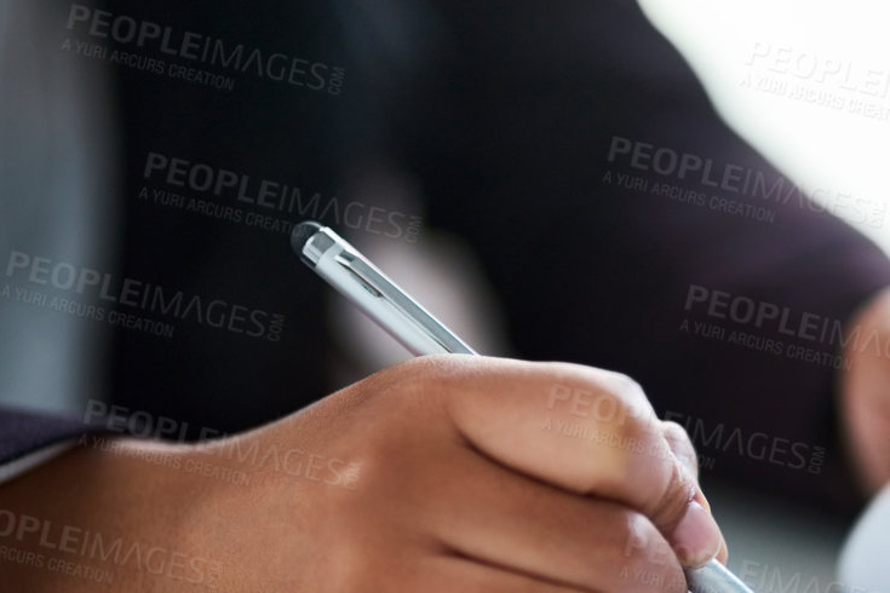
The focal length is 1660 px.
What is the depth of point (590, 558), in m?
0.291
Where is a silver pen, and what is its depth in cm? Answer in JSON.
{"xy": [443, 340], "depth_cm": 32.1}
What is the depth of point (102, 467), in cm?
31.6
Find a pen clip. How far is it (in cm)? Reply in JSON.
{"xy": [397, 297], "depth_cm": 31.9}
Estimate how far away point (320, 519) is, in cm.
29.6
